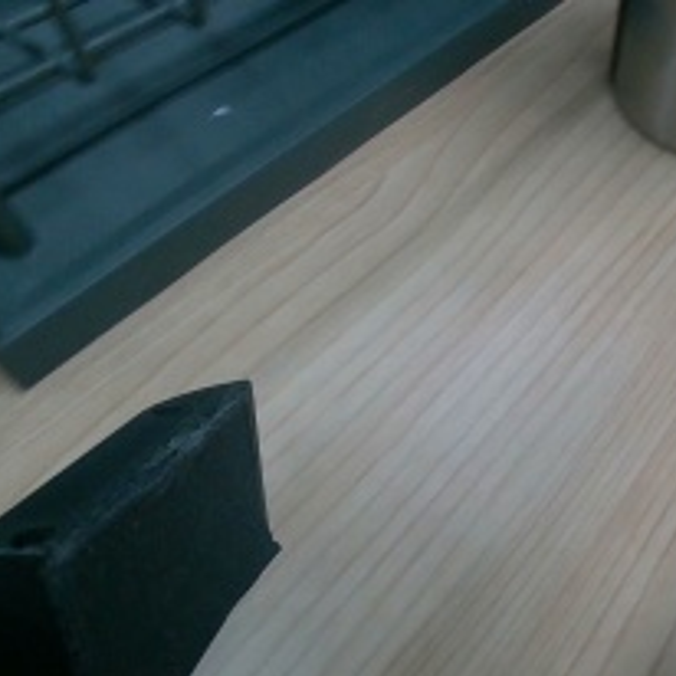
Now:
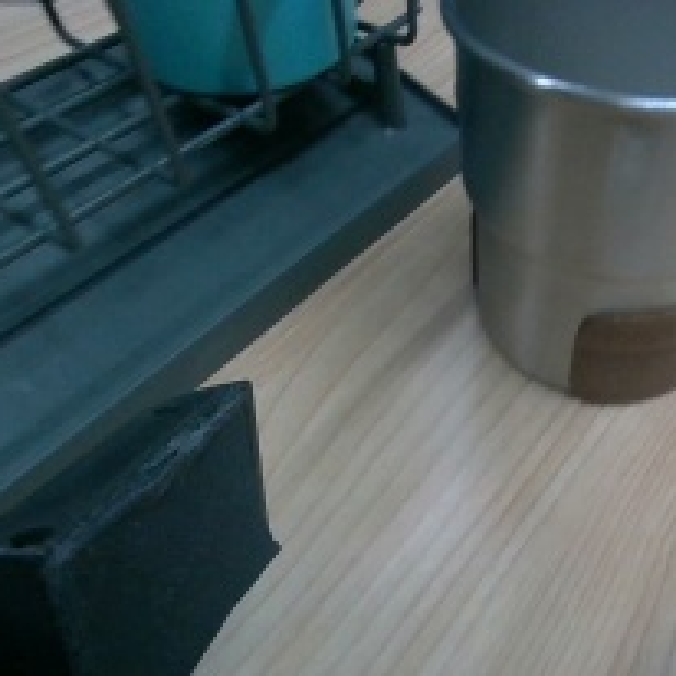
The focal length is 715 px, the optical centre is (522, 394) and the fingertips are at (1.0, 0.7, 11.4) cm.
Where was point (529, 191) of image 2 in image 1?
out of view
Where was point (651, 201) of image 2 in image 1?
out of view
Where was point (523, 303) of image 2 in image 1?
[671, 61]
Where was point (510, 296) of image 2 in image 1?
[657, 58]
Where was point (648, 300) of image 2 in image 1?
out of view
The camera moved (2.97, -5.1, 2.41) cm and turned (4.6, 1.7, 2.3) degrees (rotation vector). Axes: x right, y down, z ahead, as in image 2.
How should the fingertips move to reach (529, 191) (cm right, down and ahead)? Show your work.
In image 1: out of view, so can't triangulate
Depth ≈ 13.8 cm
Right of the camera = (x - centre x) · depth / focal length = (529 - 522) · 13.8 / 715 = 0.1 cm
Down from the camera = (y - centre y) · depth / focal length = (191 - 394) · 13.8 / 715 = -3.9 cm
From the fingertips = (right, down, depth) - fingertips = (0.1, -3.9, 13.8) - (1.0, 0.7, 11.4) = (-0.9, -4.6, 2.4) cm
If I closed now, would that point be between the fingertips? no
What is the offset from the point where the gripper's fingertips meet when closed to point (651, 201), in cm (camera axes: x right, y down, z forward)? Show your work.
In image 1: out of view, so can't triangulate
Depth ≈ 13.2 cm
Right of the camera = (x - centre x) · depth / focal length = (651 - 522) · 13.2 / 715 = 2.4 cm
Down from the camera = (y - centre y) · depth / focal length = (201 - 394) · 13.2 / 715 = -3.6 cm
From the fingertips = (right, down, depth) - fingertips = (2.4, -3.6, 13.2) - (1.0, 0.7, 11.4) = (1.4, -4.3, 1.8) cm
If I closed now, would that point be between the fingertips? no
